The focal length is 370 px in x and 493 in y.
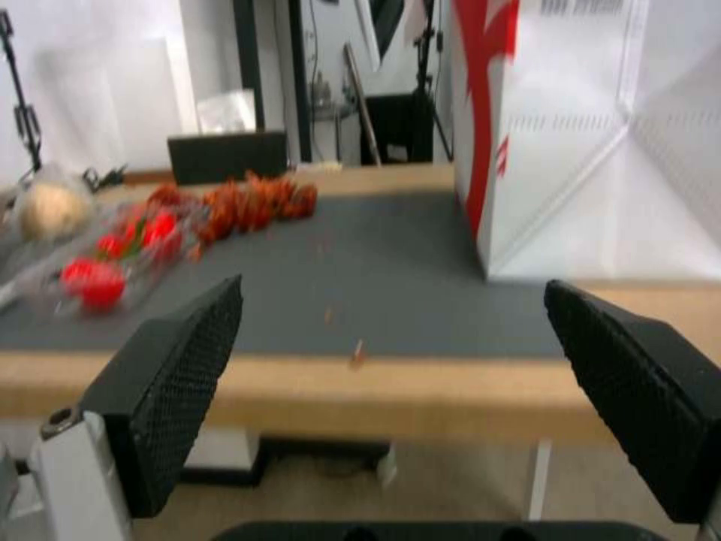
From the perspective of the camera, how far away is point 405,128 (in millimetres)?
2729

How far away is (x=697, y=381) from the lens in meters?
0.074

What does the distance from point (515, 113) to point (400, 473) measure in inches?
42.34

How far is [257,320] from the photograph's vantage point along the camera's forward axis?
0.289m

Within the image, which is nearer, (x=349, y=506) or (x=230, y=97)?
(x=230, y=97)

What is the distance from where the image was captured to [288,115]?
1.417 metres

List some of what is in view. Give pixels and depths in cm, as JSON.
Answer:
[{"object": "small pale plastic-wrapped wad", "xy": [49, 211], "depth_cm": 48.2}]

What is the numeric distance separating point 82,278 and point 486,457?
119.8 centimetres

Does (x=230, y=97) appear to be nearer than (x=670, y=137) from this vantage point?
No

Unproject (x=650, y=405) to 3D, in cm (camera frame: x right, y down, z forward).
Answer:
(6.2, 2.1, 7.9)

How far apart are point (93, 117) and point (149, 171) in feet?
0.618

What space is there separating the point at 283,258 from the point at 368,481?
3.065ft

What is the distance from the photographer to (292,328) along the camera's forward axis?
27.6 cm

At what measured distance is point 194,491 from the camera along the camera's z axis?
1183 millimetres

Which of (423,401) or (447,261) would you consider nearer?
(423,401)

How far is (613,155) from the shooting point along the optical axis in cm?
27.1

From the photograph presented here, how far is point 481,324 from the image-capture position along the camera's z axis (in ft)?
0.848

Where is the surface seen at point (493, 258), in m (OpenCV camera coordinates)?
(0.110, -0.010, 0.306)
